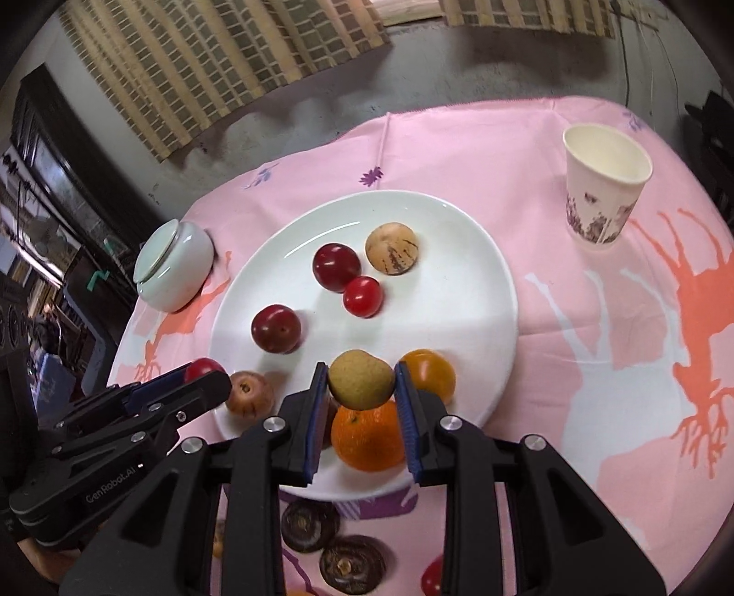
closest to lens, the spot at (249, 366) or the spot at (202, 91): The spot at (249, 366).
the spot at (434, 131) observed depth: 31 cm.
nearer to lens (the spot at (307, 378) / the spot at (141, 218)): The spot at (307, 378).
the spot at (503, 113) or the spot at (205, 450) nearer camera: The spot at (205, 450).
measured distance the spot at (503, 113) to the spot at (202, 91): 89 cm.
